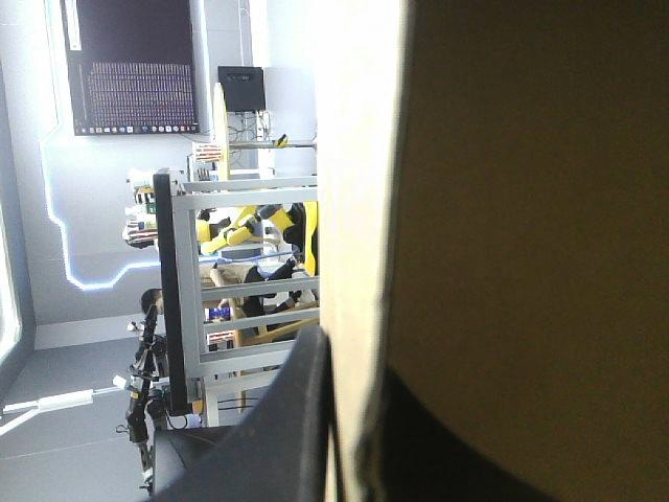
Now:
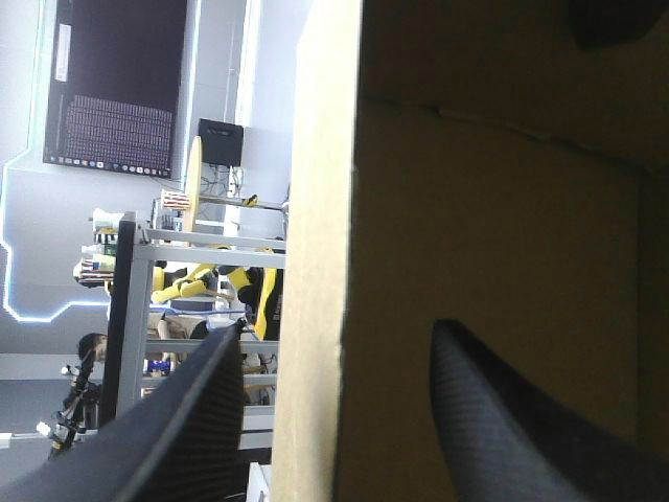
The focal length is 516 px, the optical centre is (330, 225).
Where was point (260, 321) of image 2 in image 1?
[309, 258]
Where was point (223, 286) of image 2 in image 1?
[268, 231]
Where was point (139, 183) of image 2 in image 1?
[170, 142]
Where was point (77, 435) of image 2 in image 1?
[152, 383]
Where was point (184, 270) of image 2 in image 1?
[227, 219]
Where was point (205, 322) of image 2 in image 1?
[256, 267]
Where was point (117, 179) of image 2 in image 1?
[149, 141]
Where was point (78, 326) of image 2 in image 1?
[139, 287]
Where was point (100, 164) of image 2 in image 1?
[130, 129]
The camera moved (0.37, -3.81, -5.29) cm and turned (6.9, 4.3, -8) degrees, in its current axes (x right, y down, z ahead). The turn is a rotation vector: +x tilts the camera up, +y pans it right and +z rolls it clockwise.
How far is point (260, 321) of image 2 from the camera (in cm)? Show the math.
In image 1: (309, 258)
Lens distortion: small
Without the rotation = (309, 258) rotated by (-6.9, -4.3, 8) degrees = (261, 315)
Disparity in y = 315 − 321 = -6 px, too small to triangulate
Estimated depth ≈ 379.7 cm
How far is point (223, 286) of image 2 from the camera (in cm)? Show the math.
In image 1: (268, 231)
Lens distortion: small
Without the rotation = (268, 231) rotated by (-6.9, -4.3, 8) degrees = (223, 282)
Disparity in y = 282 − 286 = -4 px, too small to triangulate
Estimated depth ≈ 468.5 cm
